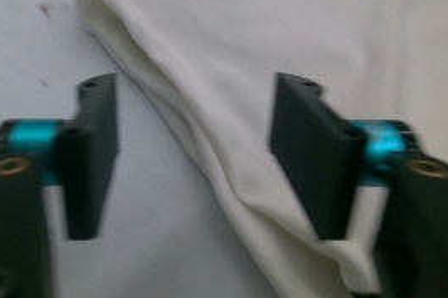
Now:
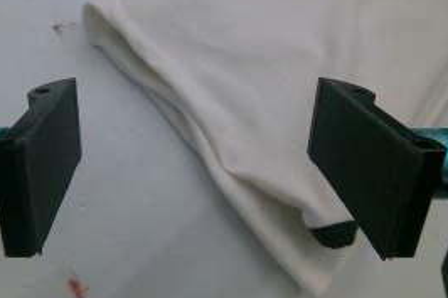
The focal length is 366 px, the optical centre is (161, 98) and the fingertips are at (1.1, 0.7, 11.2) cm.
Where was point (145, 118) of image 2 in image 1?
[141, 124]
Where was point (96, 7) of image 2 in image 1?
out of view
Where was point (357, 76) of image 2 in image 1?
[404, 90]
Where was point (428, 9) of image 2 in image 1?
out of view
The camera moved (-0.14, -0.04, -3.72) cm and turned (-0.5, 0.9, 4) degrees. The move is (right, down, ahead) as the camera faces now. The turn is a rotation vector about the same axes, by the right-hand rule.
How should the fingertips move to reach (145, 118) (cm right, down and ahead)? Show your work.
Same point in image 1: (141, 124)
Lens distortion: small
With the camera's turn undone = (141, 124) rotated by (0.5, -0.9, -4) degrees = (137, 122)
Disparity in x = 137 - 145 = -8 px, too small to triangulate
Depth by eye ≈ 18.4 cm
Right of the camera = (x - centre x) × depth / focal length = (145 - 161) × 18.4 / 366 = -0.8 cm
Down from the camera = (y - centre y) × depth / focal length = (118 - 98) × 18.4 / 366 = 1.0 cm
From the fingertips = (right, down, depth) - fingertips = (-0.8, 1.0, 18.4) - (1.1, 0.7, 11.2) = (-1.9, 0.3, 7.2) cm
Between the fingers? no
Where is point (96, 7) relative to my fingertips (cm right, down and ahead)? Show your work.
Same point in image 1: out of view, so can't triangulate
Depth by eye ≈ 19.6 cm
Right of the camera = (x - centre x) × depth / focal length = (96 - 161) × 19.6 / 366 = -3.5 cm
Down from the camera = (y - centre y) × depth / focal length = (7 - 98) × 19.6 / 366 = -4.9 cm
From the fingertips = (right, down, depth) - fingertips = (-3.5, -4.9, 19.6) - (1.1, 0.7, 11.2) = (-4.6, -5.6, 8.4) cm
Between the fingers? no
